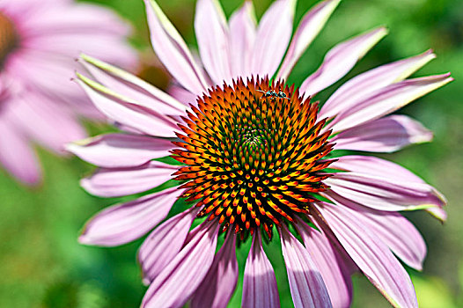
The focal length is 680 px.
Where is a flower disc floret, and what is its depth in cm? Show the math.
Location: (252, 155)
Endpoints: (183, 195), (317, 111)
Apparent size = √((317 - 183)² + (195 - 111)²) = 158 px
True size ≈ 3.3 cm
Depth = focal length · true size / apparent size = 680 · 3.3 / 158 = 14.2 cm
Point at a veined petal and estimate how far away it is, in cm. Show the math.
Location: (386, 101)
Endpoints: (324, 128), (449, 73)
Apparent size = √((449 - 324)² + (128 - 73)²) = 137 px
True size ≈ 2.8 cm
Depth = focal length · true size / apparent size = 680 · 2.8 / 137 = 13.9 cm
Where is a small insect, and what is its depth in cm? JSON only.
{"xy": [274, 94], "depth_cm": 14.5}
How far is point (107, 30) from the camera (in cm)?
19.2
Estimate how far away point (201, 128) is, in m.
0.146
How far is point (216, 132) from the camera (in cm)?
14.6
